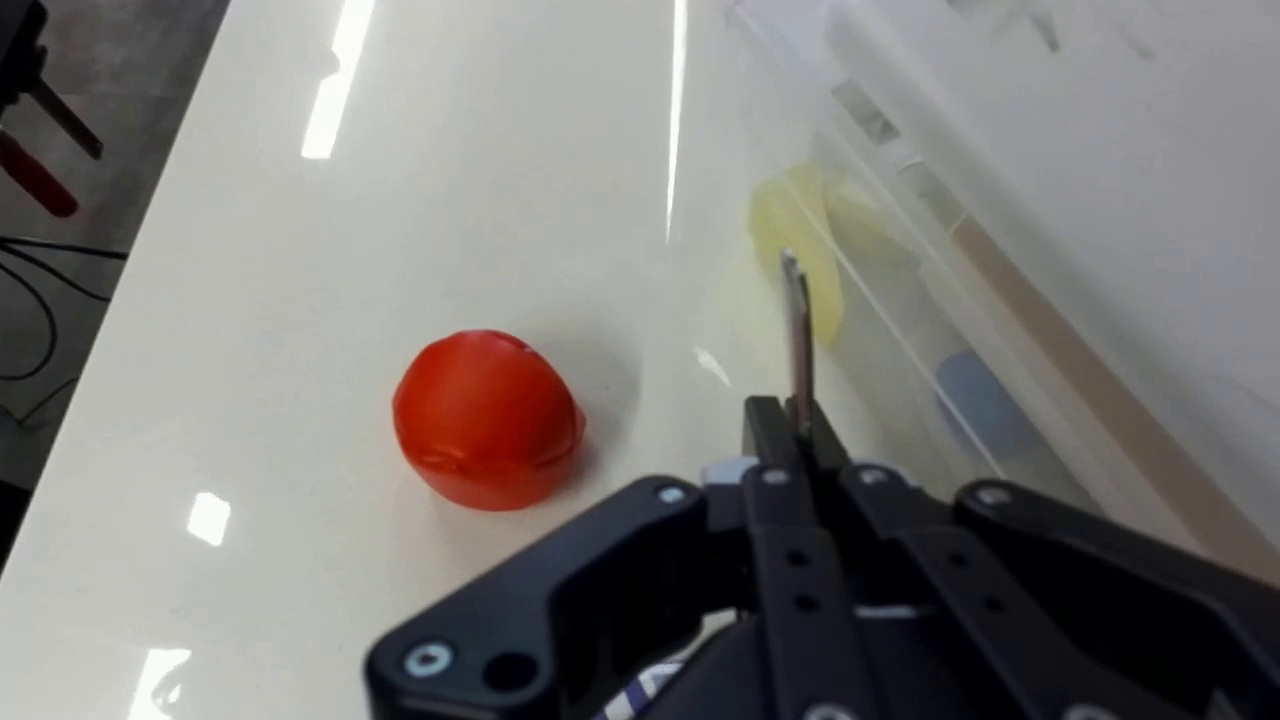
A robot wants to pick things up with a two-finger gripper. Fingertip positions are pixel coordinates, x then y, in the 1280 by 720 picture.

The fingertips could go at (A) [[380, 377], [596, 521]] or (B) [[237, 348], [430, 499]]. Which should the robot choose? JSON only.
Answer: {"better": "A", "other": "finger_hits_object"}

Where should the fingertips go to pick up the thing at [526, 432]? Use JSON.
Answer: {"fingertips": [[384, 485], [595, 384]]}

